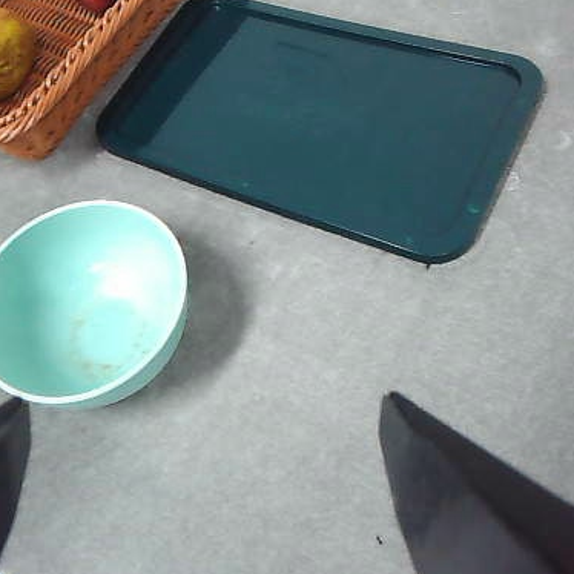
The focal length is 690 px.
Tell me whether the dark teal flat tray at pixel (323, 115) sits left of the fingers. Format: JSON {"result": false}
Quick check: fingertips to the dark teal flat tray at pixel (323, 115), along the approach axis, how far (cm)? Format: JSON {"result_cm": 35.4}
